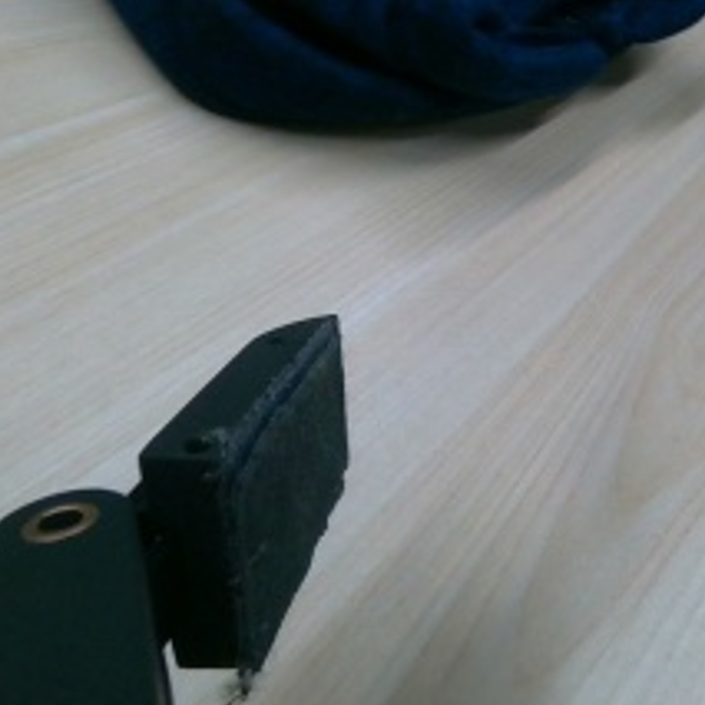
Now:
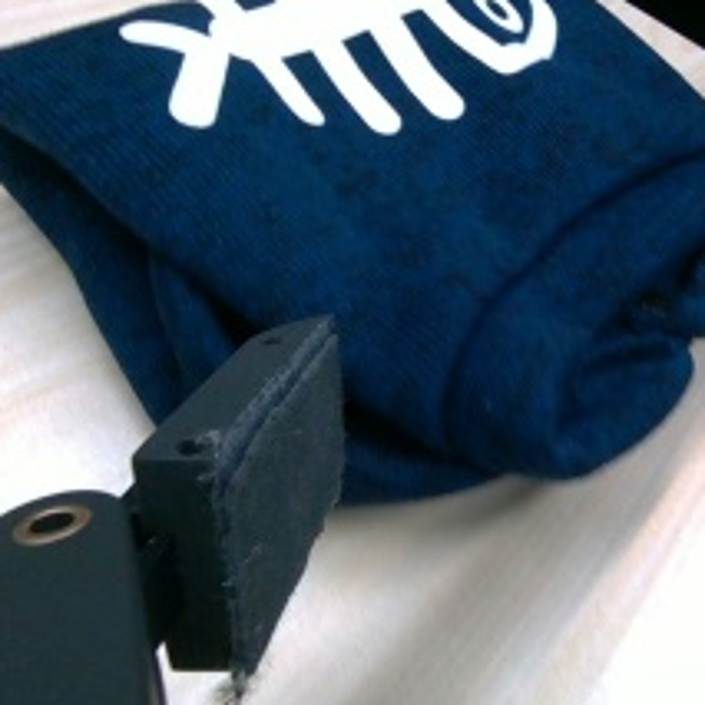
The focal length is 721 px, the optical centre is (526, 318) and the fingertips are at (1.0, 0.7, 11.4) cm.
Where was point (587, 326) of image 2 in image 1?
[510, 10]
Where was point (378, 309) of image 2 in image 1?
out of view
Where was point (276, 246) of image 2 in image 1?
out of view
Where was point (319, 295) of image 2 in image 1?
out of view
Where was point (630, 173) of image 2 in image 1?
out of view
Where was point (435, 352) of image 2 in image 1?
out of view
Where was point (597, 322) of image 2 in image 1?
[521, 17]
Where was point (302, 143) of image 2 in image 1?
out of view
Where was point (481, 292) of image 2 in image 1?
out of view
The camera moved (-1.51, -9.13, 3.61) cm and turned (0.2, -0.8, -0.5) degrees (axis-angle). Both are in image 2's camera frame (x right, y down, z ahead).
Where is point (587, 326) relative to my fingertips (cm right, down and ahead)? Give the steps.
In image 1: (510, 10)
Lens distortion: small
With the camera's turn undone = (510, 10) rotated by (-0.2, 0.8, 0.5) degrees = (523, 13)
Parallax in y = 13 − 326 = -313 px
Pixels from centre = 13 − 318 = -305 px
Depth = (focal length × move down − pixels from centre × move ahead) / parallax = (721 × (-9.13) − (-305) × 3.61) / (-313) = (-6582.73 − (-1101.05)) / (-313) = -5481.68 / (-313) = 17.5 cm
Right of the camera = (x − centre x) × depth / focal length = (587 − 526) × 17.5 / 721 = 1.5 cm
Down from the camera = (y − centre y) × depth / focal length = (326 − 318) × 17.5 / 721 = 0.2 cm
Offset = (right, down, depth) − fingertips = (1.5, 0.2, 17.5) − (1.0, 0.7, 11.4) = (0.5, -0.5, 6.1) cm
Between the fingers? no
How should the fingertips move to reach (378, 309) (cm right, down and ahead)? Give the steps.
In image 1: out of view, so can't triangulate
Depth ≈ 14.9 cm
Right of the camera = (x − centre x) × depth / focal length = (378 − 526) × 14.9 / 721 = -3.1 cm
Down from the camera = (y − centre y) × depth / focal length = (309 − 318) × 14.9 / 721 = -0.2 cm
Offset = (right, down, depth) − fingertips = (-3.1, -0.2, 14.9) − (1.0, 0.7, 11.4) = (-4.1, -0.9, 3.5) cm
Between the fingers? no
